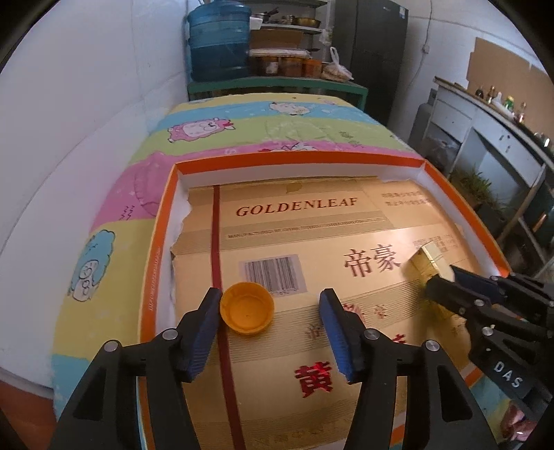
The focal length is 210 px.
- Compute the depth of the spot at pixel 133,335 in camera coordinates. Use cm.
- 10.6cm.
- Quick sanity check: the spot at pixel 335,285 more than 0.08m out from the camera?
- Yep.
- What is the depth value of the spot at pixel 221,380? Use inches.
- 3.7in.
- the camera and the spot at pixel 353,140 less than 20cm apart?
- Nope.
